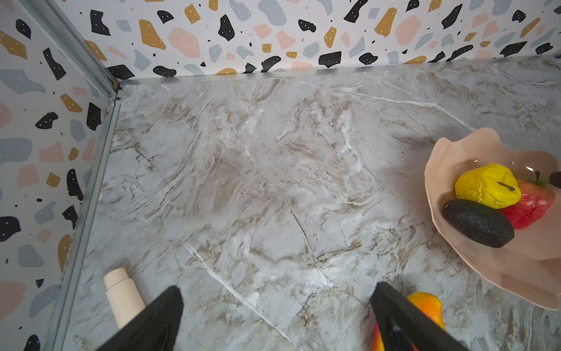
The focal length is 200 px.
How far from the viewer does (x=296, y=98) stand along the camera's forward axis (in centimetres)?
43.2

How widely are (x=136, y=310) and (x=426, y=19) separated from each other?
726mm

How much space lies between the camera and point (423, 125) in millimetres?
425

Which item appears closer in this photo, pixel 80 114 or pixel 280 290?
pixel 280 290

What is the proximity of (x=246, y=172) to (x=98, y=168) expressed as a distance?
28.2 cm

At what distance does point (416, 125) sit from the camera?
42.3 cm

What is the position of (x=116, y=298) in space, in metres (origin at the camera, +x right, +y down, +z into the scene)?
(-0.208, 0.142, 0.253)

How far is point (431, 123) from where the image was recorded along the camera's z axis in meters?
0.429

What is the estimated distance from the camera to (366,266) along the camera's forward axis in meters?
0.308

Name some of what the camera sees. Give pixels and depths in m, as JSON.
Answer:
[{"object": "beige wooden peg", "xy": [121, 292], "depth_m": 0.256}]

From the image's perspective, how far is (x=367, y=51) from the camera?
470mm

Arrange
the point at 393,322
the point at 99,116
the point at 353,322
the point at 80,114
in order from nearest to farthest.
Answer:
the point at 393,322 < the point at 353,322 < the point at 80,114 < the point at 99,116

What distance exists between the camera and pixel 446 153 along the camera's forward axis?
342 millimetres

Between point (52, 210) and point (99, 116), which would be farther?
point (99, 116)

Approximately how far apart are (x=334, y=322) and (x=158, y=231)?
0.959 feet

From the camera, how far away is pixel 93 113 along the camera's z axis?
0.415m

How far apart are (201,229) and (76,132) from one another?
1.020 ft

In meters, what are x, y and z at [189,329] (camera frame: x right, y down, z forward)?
(-0.119, 0.187, 0.265)
